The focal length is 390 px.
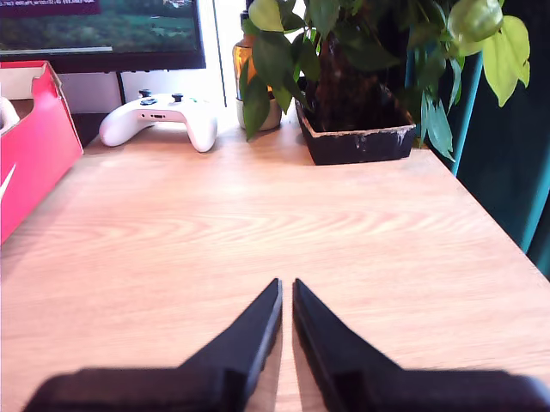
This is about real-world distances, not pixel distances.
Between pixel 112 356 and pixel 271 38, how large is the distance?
32.6 centimetres

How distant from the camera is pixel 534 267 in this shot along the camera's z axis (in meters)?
0.304

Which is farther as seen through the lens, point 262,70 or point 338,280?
point 262,70

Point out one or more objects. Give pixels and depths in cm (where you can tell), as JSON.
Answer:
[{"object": "potted plant", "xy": [362, 77]}, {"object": "white game controller", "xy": [158, 119], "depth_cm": 51.7}]

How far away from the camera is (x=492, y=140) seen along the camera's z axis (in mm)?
581

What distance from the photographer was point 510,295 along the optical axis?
0.283 metres

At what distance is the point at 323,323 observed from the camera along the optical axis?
9.7 centimetres

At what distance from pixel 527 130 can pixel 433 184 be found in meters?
0.251

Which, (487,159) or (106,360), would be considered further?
(487,159)

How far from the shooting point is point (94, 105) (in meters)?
0.622

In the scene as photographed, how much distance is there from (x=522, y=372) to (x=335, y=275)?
0.132m

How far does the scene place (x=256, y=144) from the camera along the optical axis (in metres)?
0.513

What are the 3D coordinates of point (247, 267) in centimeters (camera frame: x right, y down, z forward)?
(-2.7, 5.0, 31.8)

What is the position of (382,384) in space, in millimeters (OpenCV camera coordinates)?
(14, 25, 54)

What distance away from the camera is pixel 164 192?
42.1 centimetres

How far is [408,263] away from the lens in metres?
0.313

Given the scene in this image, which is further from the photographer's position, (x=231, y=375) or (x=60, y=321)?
(x=60, y=321)

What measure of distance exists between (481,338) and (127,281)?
0.259 m
